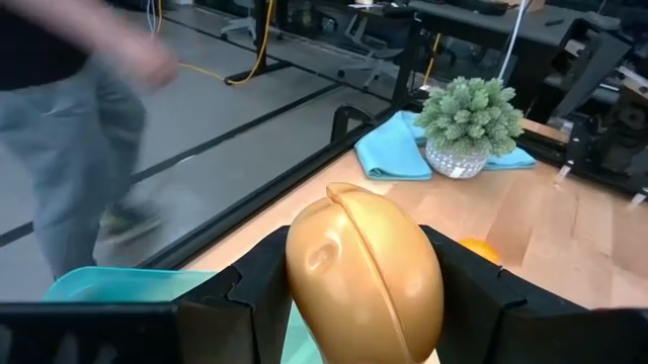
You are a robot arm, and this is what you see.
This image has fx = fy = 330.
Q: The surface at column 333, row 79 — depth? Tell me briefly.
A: Close to 302.8 centimetres.
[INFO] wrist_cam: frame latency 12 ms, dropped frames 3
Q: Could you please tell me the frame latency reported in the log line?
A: The reported frame latency is 12 ms.
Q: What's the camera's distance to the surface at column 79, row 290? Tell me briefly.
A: Looks like 24.7 centimetres.
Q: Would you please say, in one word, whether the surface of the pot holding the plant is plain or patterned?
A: Patterned
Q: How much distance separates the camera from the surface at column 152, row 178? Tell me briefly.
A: Somewhere near 169.2 centimetres.
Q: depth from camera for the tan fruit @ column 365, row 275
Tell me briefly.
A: Looks like 7.0 centimetres.
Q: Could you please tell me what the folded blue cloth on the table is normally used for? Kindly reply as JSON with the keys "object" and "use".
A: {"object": "blue cloth", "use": "wiping and drying surfaces"}
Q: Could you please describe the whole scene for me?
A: A black gripper is holding a smooth, tan, fruit-like object above a wooden tabletop, with a teal container below. A small potted plant and some blue cloth sit further back on the table. A person in jeans is moving past on the left, and there are desks and equipment in the background.
